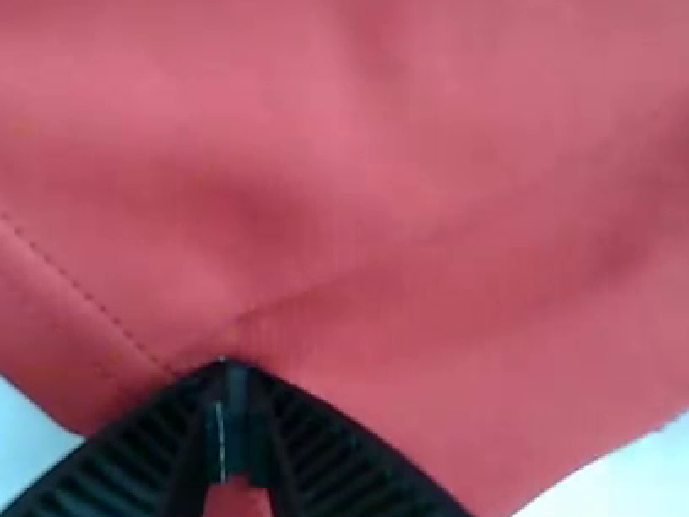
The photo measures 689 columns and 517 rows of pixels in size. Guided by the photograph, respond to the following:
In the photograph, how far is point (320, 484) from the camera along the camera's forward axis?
9.6 cm

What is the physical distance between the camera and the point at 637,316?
0.502ft

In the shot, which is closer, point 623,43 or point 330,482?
point 330,482

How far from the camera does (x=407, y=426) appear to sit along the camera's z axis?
0.470 ft

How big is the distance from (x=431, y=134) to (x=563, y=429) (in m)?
0.07

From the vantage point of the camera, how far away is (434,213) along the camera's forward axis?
0.13 metres

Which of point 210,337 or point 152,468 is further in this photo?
point 210,337

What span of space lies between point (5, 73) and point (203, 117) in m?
0.03

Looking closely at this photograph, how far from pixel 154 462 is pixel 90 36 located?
6.3cm

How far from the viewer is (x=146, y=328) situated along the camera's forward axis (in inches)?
4.91

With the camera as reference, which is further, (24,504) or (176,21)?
(176,21)

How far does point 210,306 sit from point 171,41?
0.04m

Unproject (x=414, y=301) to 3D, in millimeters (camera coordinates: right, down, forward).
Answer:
(12, 8, 137)

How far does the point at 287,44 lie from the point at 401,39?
19 millimetres

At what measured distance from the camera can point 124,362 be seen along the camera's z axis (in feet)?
0.41

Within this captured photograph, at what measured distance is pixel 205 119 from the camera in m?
0.12

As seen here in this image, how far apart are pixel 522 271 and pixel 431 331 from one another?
0.02 metres

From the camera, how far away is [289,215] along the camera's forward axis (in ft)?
0.42

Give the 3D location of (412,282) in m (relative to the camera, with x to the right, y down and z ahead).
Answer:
(0.012, 0.004, 0.136)

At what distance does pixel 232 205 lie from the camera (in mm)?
125

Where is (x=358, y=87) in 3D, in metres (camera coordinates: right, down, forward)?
(0.002, -0.028, 0.126)
